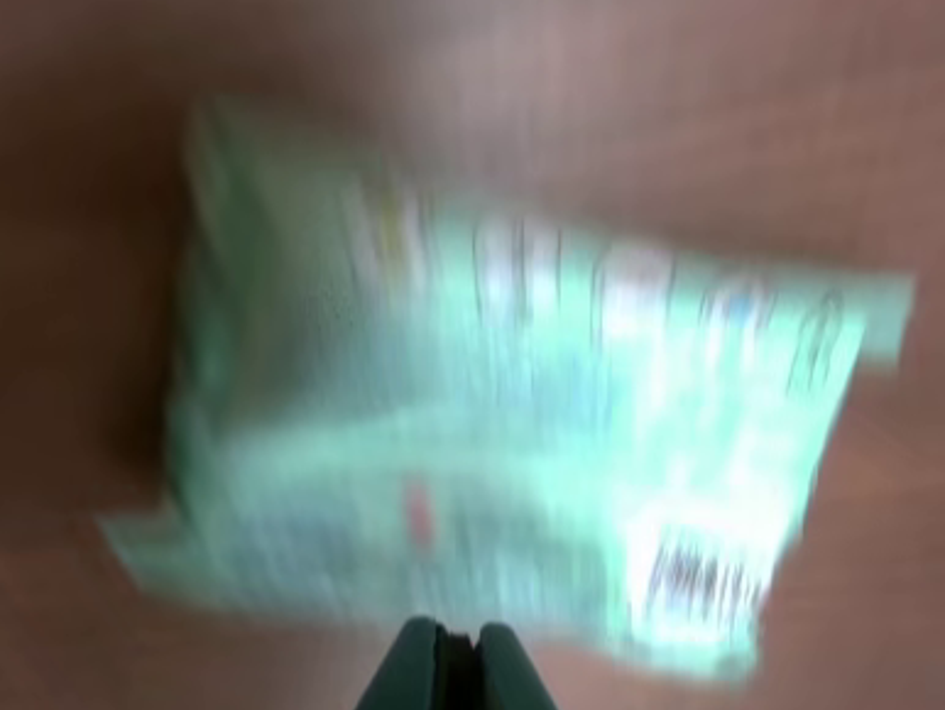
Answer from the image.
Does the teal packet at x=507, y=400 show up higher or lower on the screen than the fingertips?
higher
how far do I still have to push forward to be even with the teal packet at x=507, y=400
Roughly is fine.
0.05 meters
